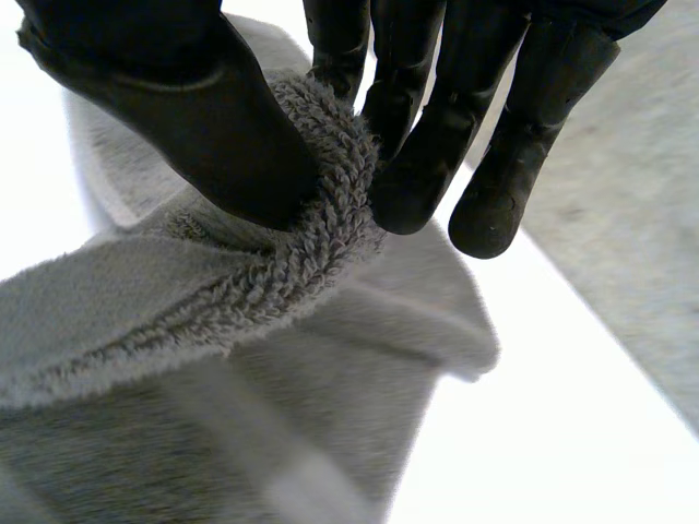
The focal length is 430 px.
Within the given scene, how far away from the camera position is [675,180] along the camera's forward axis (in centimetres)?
55.6

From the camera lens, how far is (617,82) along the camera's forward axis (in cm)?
58.1

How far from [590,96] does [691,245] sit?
242mm

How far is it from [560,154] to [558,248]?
142 mm

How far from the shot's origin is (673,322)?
0.582 m

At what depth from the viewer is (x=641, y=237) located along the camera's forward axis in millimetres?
591

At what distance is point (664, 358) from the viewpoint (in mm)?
595

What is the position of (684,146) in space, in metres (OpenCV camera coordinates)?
(0.434, -0.143, 0.546)

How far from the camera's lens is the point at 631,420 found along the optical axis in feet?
1.577

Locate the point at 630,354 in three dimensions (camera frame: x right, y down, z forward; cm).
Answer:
(41.4, 13.9, 61.9)

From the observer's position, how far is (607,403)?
47.0 centimetres

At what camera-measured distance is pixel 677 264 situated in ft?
1.867

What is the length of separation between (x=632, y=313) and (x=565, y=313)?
13.1 cm

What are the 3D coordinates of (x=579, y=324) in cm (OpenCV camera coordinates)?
(31.3, 8.9, 57.2)

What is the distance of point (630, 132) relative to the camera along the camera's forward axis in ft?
1.903

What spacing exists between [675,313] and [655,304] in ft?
0.082
